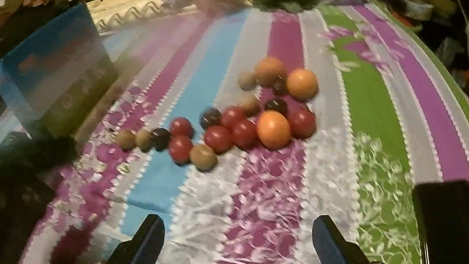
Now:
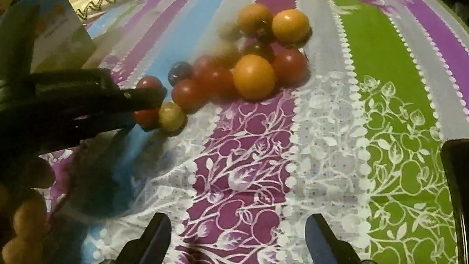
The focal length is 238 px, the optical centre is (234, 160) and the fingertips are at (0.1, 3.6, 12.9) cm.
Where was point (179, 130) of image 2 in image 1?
[211, 168]
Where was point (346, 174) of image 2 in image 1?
[342, 209]
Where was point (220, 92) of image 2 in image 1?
[245, 139]
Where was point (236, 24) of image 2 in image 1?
[253, 73]
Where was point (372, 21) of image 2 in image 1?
[369, 80]
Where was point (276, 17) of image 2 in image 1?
[290, 75]
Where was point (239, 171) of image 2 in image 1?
[265, 205]
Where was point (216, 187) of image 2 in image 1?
[247, 216]
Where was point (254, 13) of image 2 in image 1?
[270, 67]
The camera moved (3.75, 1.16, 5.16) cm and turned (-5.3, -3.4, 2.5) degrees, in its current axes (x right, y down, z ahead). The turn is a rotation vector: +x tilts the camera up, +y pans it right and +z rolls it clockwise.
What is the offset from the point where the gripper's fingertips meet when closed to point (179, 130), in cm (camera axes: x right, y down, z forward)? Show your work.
Match in image 1: (211, 168)
Lens distortion: small
With the camera's turn undone = (211, 168) rotated by (5.3, 3.4, -2.5) degrees = (225, 147)
Parallax in x = 225 − 179 = 46 px
Pixels from centre = 225 − 234 = -9 px
Depth = (focal length × move right − pixels from centre × move ahead) / parallax = (238 × 3.75 − (-9) × 5.16) / 46 = (892.5 − (-46.44)) / 46 = 938.94 / 46 = 20.4 cm
Right of the camera = (x − centre x) × depth / focal length = (179 − 234) × 20.4 / 238 = -4.7 cm
Down from the camera = (y − centre y) × depth / focal length = (130 − 160) × 20.4 / 238 = -2.6 cm
From the fingertips = (right, down, depth) − fingertips = (-4.7, -2.6, 20.4) − (0.1, 3.6, 12.9) = (-4.8, -6.2, 7.5) cm
If I closed now, would that point be between the fingertips? no
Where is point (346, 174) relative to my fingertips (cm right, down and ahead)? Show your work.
Match in image 1: (342, 209)
Lens distortion: too large to triangulate
Depth by eye ≈ 13.0 cm
Right of the camera ≈ 6.7 cm
Down from the camera ≈ 0.8 cm
From the fingertips = (right, down, depth) − fingertips = (6.7, 0.8, 13.0) − (0.1, 3.6, 12.9) = (6.6, -2.8, 0.1) cm
If I closed now, would that point be between the fingertips? no
